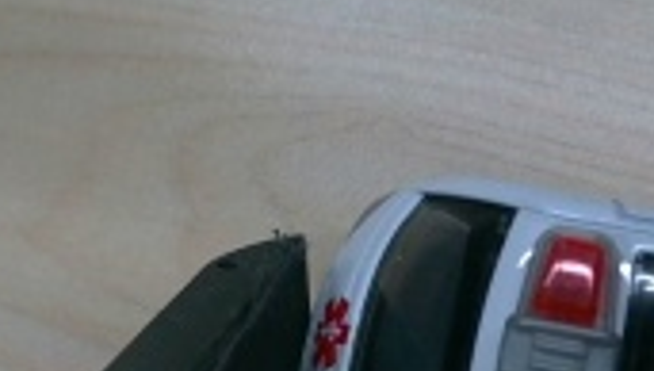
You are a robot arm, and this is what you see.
Of the surface at (36, 55) and the surface at (476, 151), the one nearer the lens is the surface at (476, 151).
The estimated depth of the surface at (556, 143) from the camera is 11.2 cm.
Relative to the camera, the surface at (231, 124) sits at a depth of 12.5 cm.
